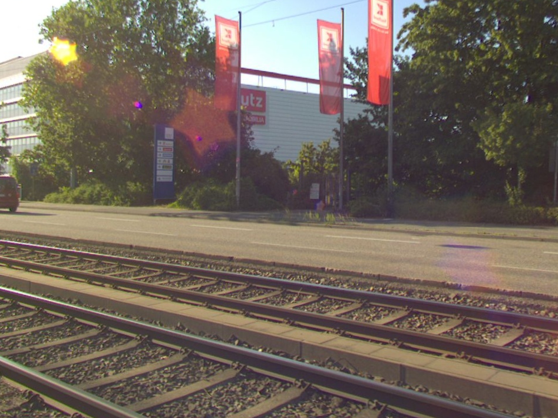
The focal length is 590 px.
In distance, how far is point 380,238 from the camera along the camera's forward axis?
723 inches

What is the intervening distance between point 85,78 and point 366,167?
15.6 meters

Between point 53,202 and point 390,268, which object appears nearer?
point 390,268

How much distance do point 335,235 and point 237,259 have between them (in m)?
7.82

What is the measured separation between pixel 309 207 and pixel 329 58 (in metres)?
8.27

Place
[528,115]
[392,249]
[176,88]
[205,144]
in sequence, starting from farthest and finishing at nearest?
[205,144]
[176,88]
[528,115]
[392,249]

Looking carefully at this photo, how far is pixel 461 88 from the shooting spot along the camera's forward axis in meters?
25.7

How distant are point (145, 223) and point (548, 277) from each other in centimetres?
1790

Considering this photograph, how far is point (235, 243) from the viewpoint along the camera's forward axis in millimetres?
15851

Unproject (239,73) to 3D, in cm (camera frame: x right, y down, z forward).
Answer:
(-201, -671, 2936)

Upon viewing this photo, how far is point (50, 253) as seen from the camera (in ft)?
42.0

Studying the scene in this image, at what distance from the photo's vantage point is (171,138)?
3530cm

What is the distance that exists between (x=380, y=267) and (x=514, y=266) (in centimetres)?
272

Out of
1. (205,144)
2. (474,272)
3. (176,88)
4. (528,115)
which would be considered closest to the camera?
(474,272)

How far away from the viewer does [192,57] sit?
35023 mm

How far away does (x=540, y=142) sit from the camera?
20.4 m

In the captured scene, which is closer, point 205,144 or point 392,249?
point 392,249

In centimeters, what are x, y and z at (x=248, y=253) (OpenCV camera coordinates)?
(-68, 94, 1314)

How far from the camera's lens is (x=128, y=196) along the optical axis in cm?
3480

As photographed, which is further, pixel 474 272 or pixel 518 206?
pixel 518 206

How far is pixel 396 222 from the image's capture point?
22.9m

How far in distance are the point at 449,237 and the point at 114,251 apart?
10417mm

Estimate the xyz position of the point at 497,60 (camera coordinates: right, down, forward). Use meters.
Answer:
(8.95, -5.93, 24.12)
